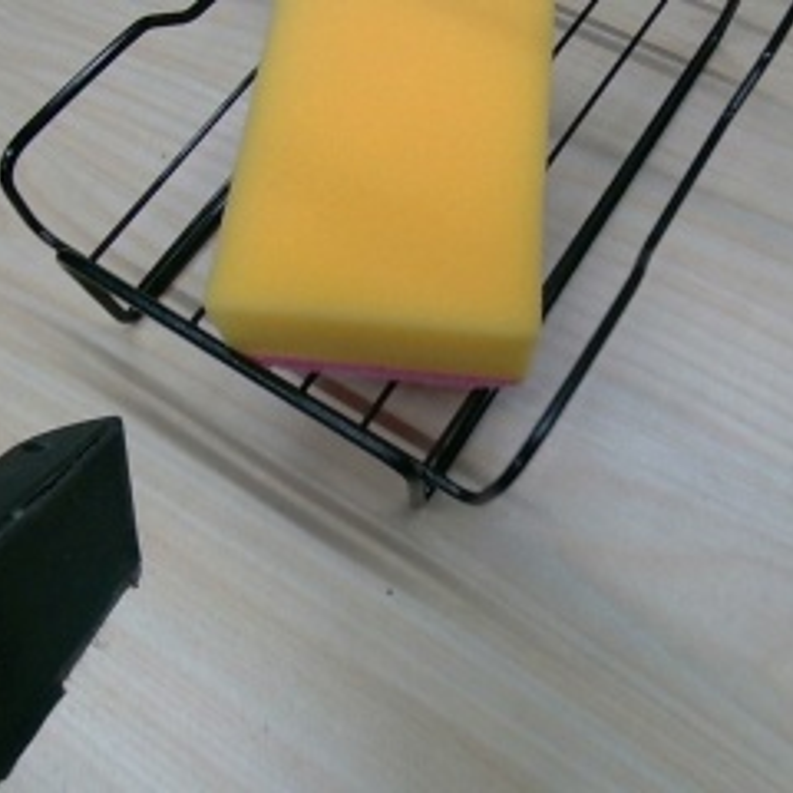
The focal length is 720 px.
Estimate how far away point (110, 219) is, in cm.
23.5
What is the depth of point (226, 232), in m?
0.155
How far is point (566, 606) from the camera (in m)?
0.186
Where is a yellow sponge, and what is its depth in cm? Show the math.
Location: (378, 249)
Edges: (237, 180), (541, 193)
Span in pixels = sqrt((541 - 237)**2 + (193 - 180)**2) = 304 px
True span ~ 6.7 cm
Depth = focal length * true span / span in pixels = 720 * 6.7 / 304 = 15.9 cm
